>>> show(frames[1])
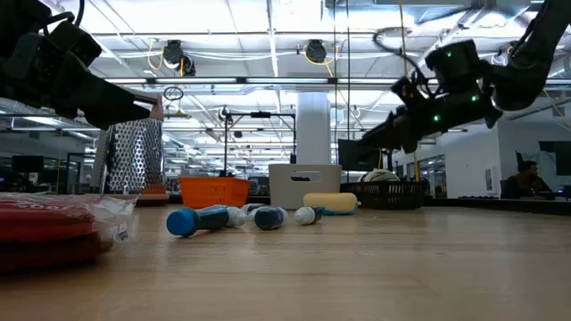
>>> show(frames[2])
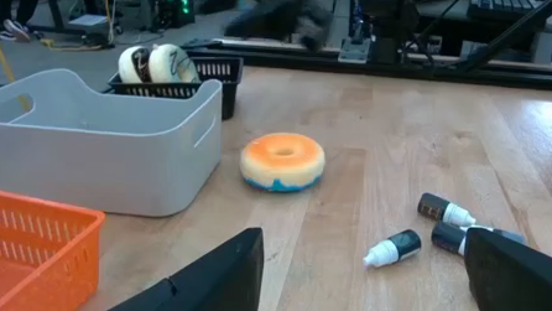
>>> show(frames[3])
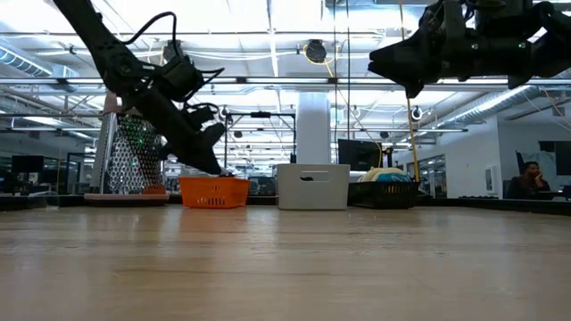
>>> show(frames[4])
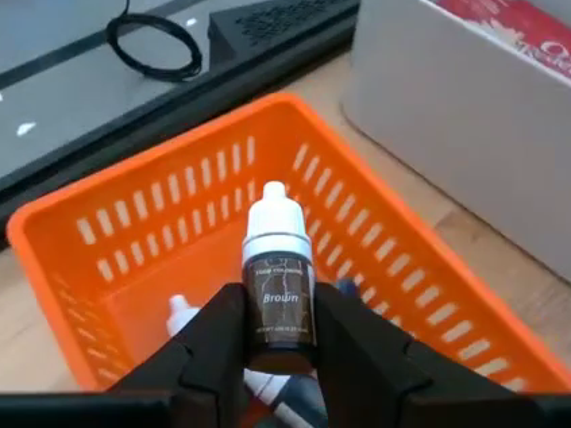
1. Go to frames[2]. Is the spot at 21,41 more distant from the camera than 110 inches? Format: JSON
{"result": true}
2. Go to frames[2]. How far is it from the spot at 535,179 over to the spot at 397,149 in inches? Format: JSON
{"result_in": 6.0}
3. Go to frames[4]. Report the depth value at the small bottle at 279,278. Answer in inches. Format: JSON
{"result_in": 3.8}
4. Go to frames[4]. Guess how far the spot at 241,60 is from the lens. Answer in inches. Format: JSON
{"result_in": 9.0}
